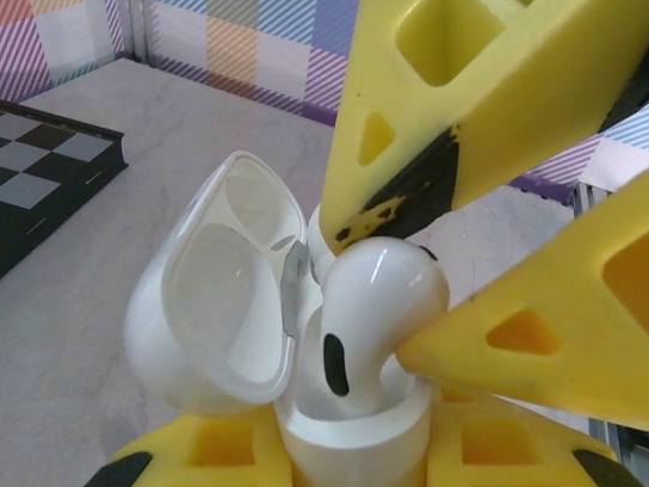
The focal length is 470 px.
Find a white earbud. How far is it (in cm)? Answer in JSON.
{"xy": [385, 288], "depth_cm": 5.2}
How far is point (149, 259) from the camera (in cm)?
42.9
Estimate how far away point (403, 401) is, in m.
0.057
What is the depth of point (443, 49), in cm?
6.3
